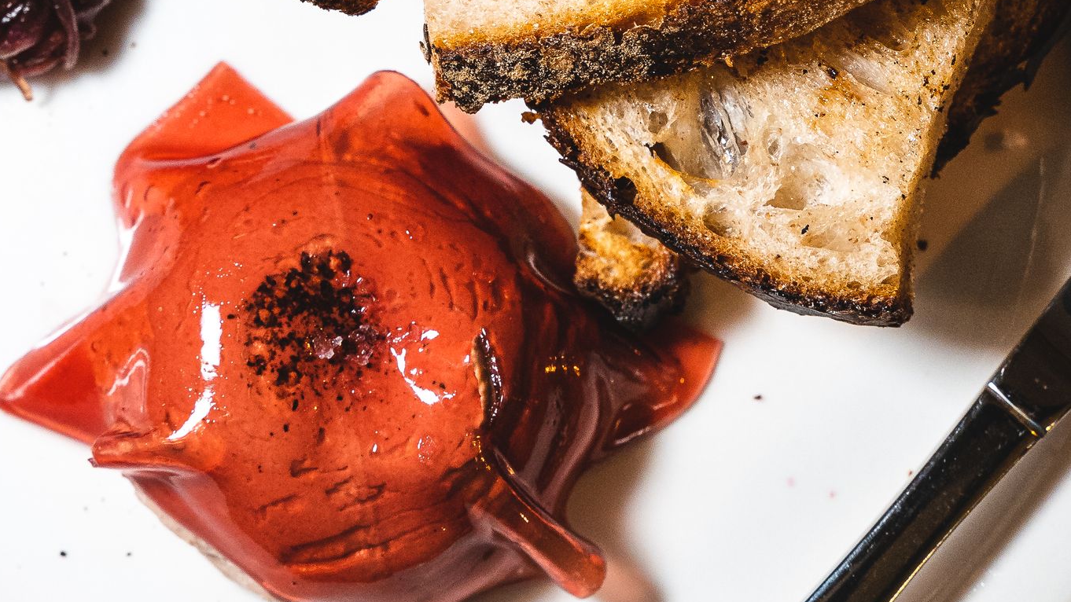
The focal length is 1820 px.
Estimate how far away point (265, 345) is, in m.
0.257
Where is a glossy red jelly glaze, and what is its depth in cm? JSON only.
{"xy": [350, 352], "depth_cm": 25.9}
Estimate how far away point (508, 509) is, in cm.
26.6
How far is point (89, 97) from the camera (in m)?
0.287
